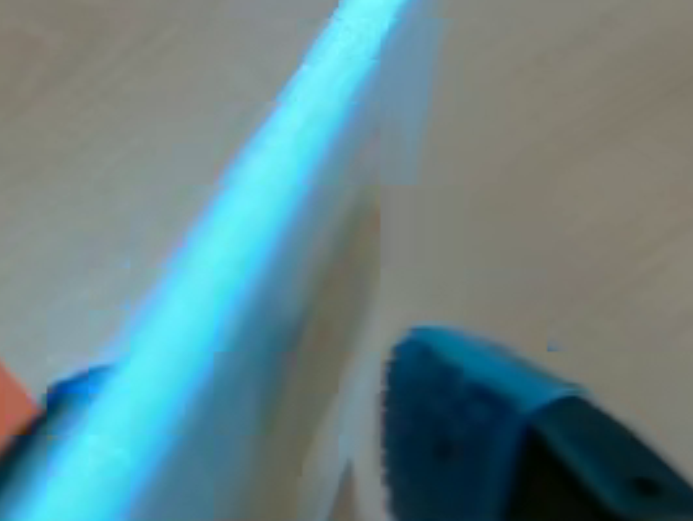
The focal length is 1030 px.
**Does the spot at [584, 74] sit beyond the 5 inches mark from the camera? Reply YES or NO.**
YES

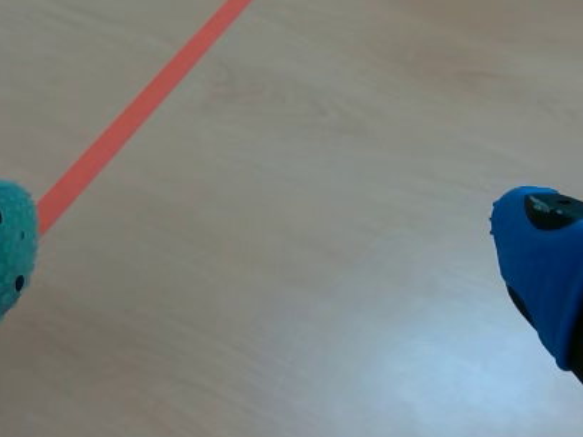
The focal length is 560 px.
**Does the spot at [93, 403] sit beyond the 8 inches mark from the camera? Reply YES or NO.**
YES

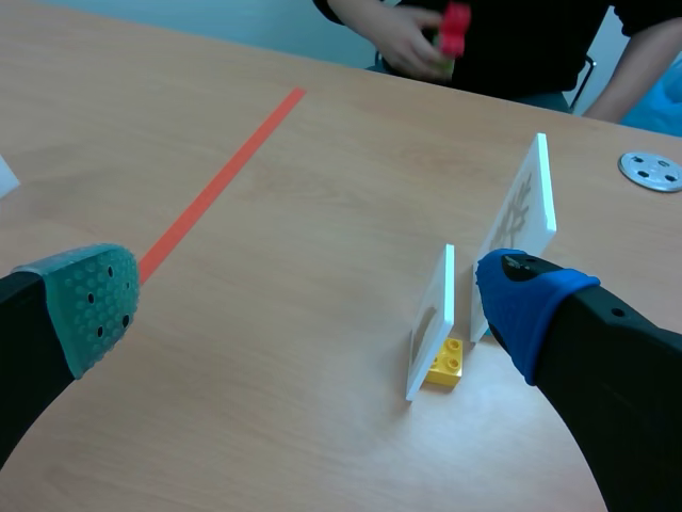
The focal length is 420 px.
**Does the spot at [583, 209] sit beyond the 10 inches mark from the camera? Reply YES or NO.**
YES

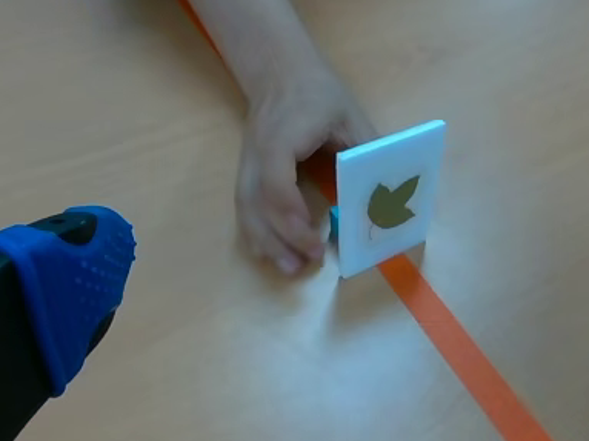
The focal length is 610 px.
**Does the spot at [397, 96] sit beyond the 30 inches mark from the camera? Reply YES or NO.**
NO

